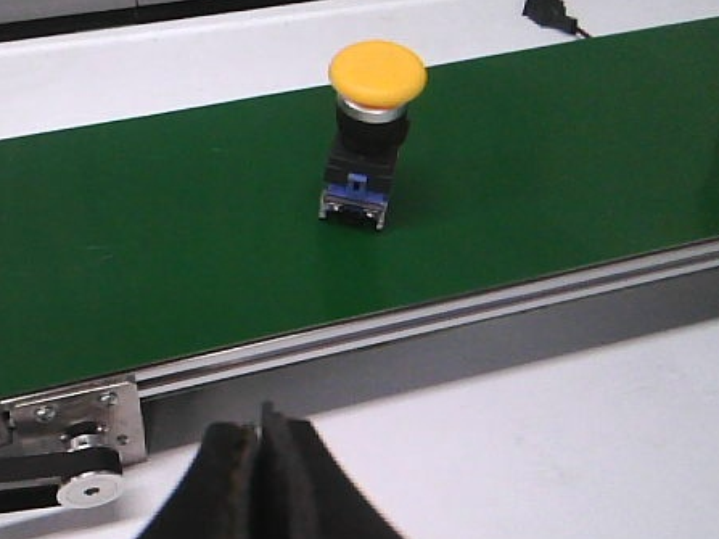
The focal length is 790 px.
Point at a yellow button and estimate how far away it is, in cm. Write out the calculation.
Position in the image: (377, 74)
Endpoints: (330, 74), (427, 74)
Size in pixels = 427 - 330 = 97 px
Actual size: about 3.6 cm
Distance = focal length * actual size / size in pixels = 790 * 3.6 / 97 = 29.3 cm
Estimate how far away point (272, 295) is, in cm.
33.3
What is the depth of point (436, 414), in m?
0.377
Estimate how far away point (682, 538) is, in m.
0.341
